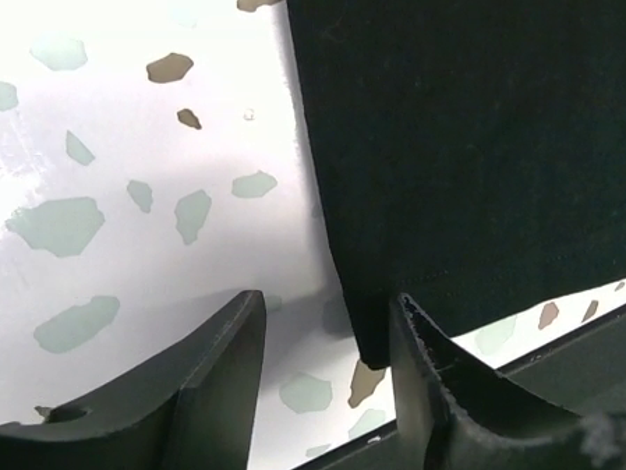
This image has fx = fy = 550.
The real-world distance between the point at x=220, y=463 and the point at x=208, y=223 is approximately 6.3 cm.
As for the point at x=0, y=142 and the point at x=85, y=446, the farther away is the point at x=0, y=142.
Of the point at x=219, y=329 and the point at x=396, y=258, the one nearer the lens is the point at x=219, y=329.
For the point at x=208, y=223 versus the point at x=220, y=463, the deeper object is the point at x=208, y=223.
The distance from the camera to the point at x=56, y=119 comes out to 12.3 cm.
